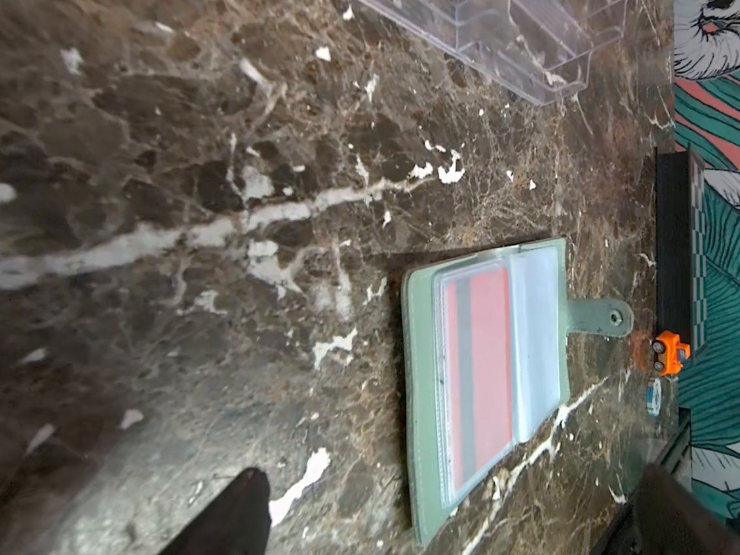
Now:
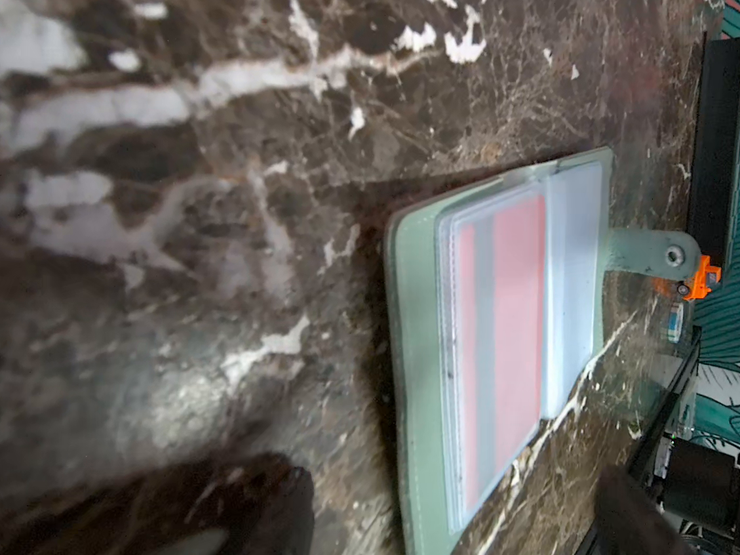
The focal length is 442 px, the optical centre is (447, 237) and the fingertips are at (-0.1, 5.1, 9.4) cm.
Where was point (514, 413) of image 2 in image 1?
[490, 426]
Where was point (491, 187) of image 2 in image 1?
[469, 259]
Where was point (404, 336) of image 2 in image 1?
[411, 348]
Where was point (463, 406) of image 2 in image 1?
[451, 409]
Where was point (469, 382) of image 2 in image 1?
[454, 390]
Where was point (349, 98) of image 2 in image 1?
[383, 205]
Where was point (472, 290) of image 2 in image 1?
[456, 327]
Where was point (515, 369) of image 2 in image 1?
[489, 391]
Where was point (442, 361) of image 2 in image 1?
[435, 370]
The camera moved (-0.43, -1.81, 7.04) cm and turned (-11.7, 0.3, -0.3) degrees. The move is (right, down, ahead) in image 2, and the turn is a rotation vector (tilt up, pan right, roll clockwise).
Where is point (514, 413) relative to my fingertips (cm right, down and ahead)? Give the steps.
Match in image 1: (490, 426)
Lens distortion: small
With the camera's turn undone = (490, 426) rotated by (11.7, -0.3, 0.3) degrees = (484, 327)
Shift in y = 327 - 413 = -86 px
Pixels from centre = 327 - 237 = 90 px
Depth = (focal length * move down - pixels from centre * move ahead) / shift = (442 * (-1.81) - 90 * 7.04) / (-86) = (-800.02 - 633.6) / (-86) = -1433.62 / (-86) = 16.7 cm
Right of the camera: about 2.5 cm
Down from the camera: about 6.2 cm
From the fingertips = (right, down, depth) - fingertips = (2.5, 6.2, 16.7) - (-0.1, 5.1, 9.4) = (2.6, 1.1, 7.3) cm
Between the fingers? no
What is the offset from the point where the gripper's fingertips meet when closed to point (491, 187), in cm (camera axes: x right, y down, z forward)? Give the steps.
Match in image 1: (469, 259)
Lens distortion: small
With the camera's turn undone = (469, 259) rotated by (11.7, -0.3, 0.3) degrees = (467, 168)
Shift in x = 467 - 491 = -24 px
Pixels from centre = 467 - 447 = 20 px
Depth = (focal length * move right - pixels from centre * move ahead) / shift = (442 * (-0.43) - 20 * 7.04) / (-24) = (-190.06 - 140.8) / (-24) = -330.86 / (-24) = 13.8 cm
Right of the camera = (x - centre x) * depth / focal length = (491 - 447) * 13.8 / 442 = 1.4 cm
Down from the camera = (y - centre y) * depth / focal length = (187 - 237) * 13.8 / 442 = -1.6 cm
From the fingertips = (right, down, depth) - fingertips = (1.4, -1.6, 13.8) - (-0.1, 5.1, 9.4) = (1.5, -6.7, 4.4) cm
Between the fingers? no
